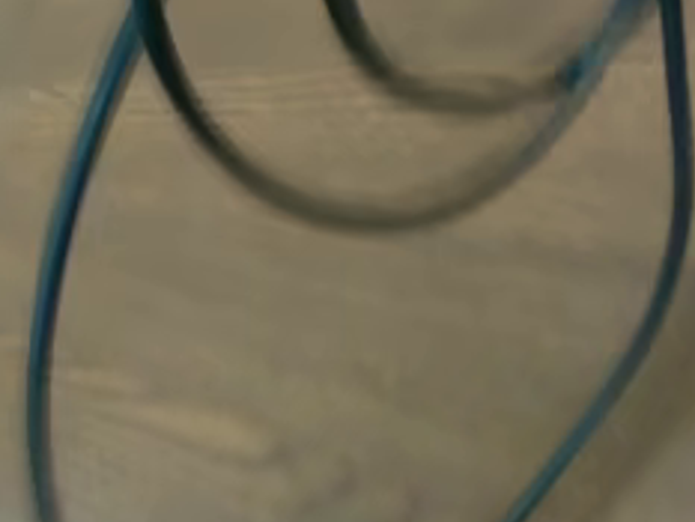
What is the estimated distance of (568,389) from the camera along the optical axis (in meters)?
0.29

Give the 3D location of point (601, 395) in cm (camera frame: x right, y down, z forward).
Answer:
(7.1, 3.9, 28.8)

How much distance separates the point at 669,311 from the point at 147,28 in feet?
1.31

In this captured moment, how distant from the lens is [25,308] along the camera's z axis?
553 mm

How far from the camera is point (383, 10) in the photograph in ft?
1.42

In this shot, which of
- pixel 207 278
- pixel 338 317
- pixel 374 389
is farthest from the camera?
pixel 207 278

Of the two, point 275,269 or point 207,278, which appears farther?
point 207,278

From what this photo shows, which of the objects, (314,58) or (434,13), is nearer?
(434,13)

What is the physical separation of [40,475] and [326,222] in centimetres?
20.6

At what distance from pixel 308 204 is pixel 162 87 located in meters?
0.17

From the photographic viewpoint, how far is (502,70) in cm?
36.6

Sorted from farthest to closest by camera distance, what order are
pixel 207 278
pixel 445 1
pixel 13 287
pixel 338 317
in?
1. pixel 13 287
2. pixel 207 278
3. pixel 445 1
4. pixel 338 317

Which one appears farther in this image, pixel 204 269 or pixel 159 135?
pixel 159 135

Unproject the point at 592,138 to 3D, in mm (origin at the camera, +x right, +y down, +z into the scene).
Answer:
(77, -39, 327)

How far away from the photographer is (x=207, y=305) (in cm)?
43.2

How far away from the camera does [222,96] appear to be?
495 mm

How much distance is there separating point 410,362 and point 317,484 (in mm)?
55

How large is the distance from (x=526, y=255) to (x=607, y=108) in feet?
0.17

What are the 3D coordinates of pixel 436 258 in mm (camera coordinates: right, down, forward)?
(30, -1, 352)

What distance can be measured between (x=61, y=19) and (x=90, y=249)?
9.63 inches

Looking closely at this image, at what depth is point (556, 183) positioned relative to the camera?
1.083ft

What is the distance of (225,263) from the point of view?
43.6cm

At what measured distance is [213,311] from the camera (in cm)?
42.7
